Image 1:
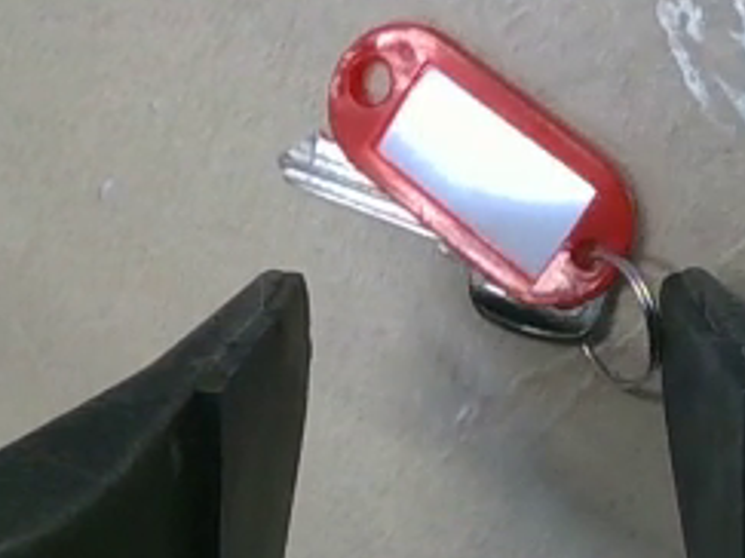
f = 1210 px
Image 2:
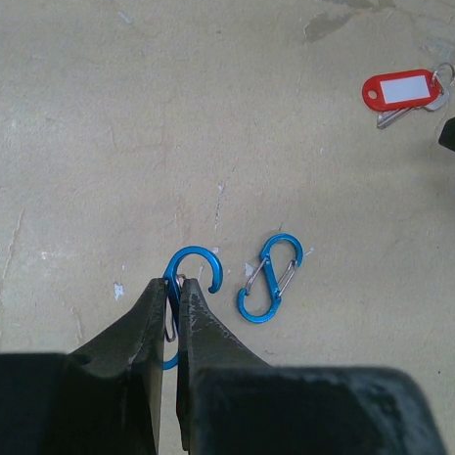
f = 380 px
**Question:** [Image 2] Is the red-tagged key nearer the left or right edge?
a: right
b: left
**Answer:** a

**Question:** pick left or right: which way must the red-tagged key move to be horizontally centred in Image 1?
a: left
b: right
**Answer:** a

